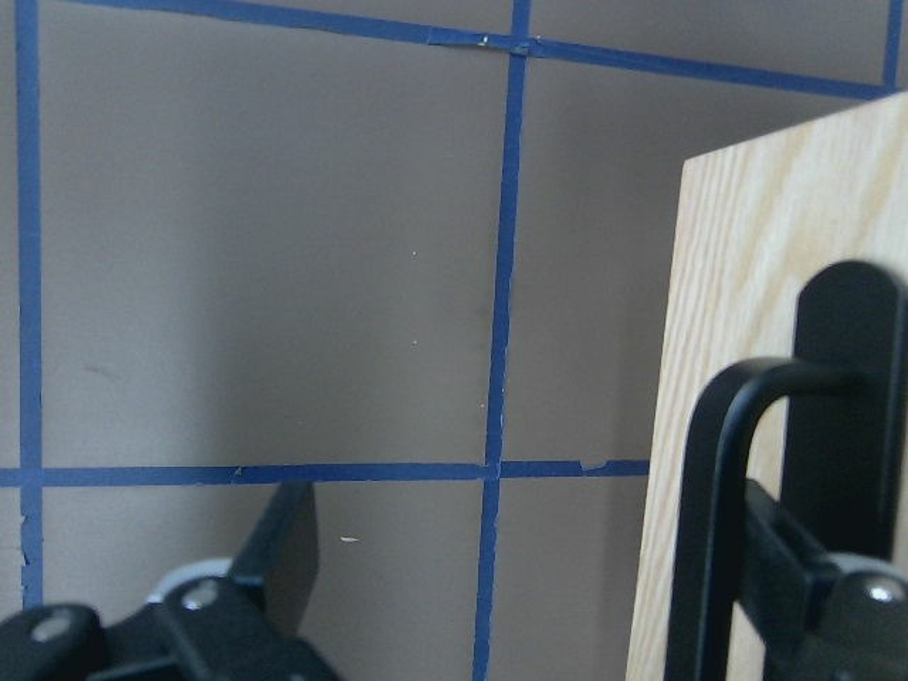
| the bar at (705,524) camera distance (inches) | 5 |
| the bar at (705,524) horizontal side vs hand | right |
